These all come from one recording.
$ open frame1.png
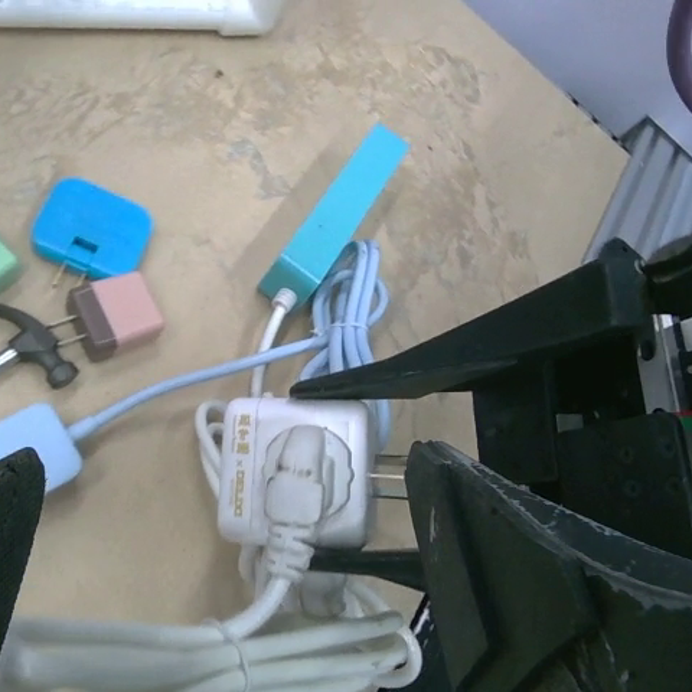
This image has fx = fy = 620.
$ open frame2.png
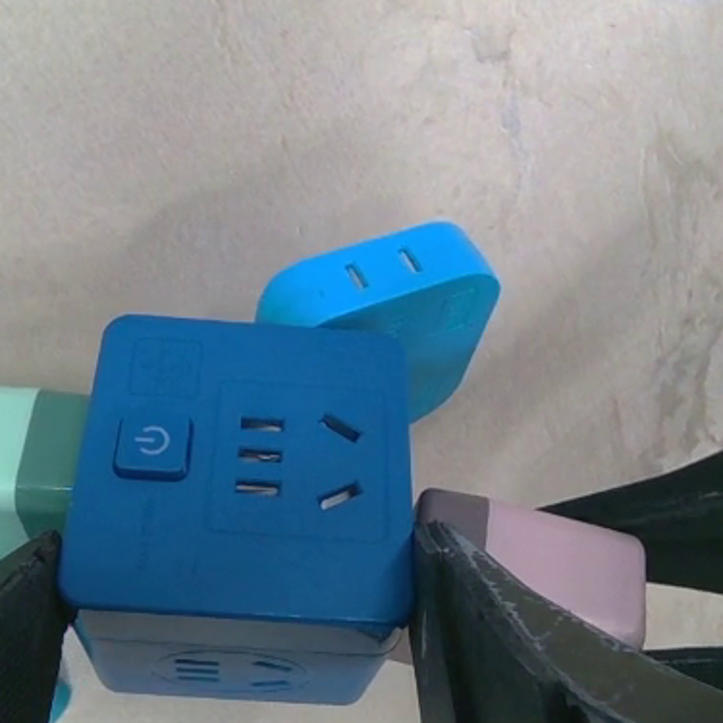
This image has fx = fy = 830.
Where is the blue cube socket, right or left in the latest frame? Left
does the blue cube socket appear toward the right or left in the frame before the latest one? Left
